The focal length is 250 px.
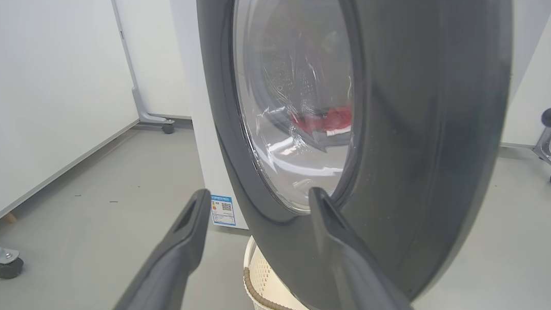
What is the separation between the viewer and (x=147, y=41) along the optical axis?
1.06 meters

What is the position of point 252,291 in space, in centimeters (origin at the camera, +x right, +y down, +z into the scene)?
(-3.7, 22.3, 39.5)

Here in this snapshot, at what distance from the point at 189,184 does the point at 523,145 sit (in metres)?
1.28

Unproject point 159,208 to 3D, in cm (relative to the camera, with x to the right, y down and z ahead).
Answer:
(-37.2, 17.2, 77.1)

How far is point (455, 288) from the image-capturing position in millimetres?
568

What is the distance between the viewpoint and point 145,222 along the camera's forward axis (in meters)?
0.72

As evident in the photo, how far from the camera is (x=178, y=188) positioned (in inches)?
33.97

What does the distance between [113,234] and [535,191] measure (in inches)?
54.11

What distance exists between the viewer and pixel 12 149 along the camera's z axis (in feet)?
2.19

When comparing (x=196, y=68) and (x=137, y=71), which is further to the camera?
(x=137, y=71)

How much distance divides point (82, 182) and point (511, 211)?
145.5 cm

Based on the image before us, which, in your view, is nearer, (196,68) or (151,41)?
(196,68)

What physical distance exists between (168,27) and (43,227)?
85.4 cm

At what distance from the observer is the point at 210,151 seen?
0.57 m

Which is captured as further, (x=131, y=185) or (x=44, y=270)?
(x=131, y=185)

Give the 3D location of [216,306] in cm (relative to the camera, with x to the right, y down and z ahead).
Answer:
(-12.7, 32.5, 51.4)

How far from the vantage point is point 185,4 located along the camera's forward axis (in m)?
0.44

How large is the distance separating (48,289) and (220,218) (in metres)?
0.43

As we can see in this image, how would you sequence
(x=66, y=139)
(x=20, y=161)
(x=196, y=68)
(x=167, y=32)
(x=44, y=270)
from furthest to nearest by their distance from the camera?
(x=167, y=32) → (x=66, y=139) → (x=20, y=161) → (x=44, y=270) → (x=196, y=68)

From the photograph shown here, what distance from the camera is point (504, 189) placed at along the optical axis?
2.914ft

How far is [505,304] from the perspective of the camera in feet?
1.75

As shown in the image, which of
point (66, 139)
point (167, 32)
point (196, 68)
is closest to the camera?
point (196, 68)

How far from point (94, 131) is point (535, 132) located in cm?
171.5
